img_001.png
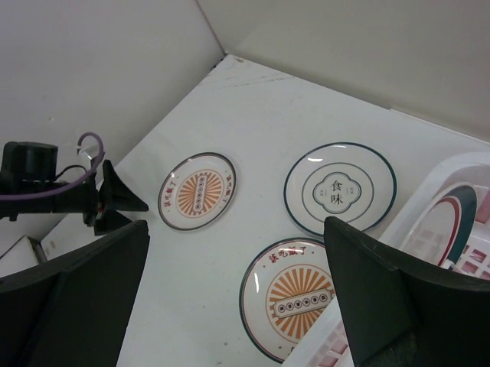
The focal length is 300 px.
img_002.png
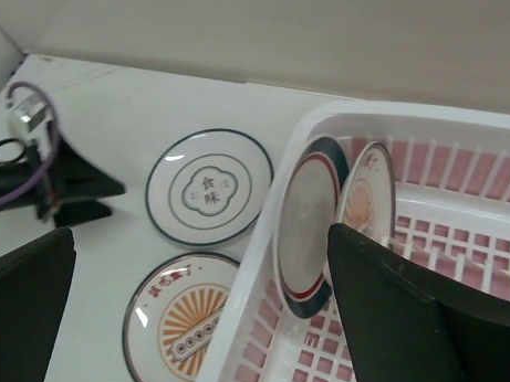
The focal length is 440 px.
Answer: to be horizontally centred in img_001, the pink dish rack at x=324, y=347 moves left.
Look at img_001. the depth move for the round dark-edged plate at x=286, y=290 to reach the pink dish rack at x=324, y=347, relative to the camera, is closer
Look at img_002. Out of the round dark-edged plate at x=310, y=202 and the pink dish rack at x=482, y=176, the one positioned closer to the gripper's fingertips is the round dark-edged plate.
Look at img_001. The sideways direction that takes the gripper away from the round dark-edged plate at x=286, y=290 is left.
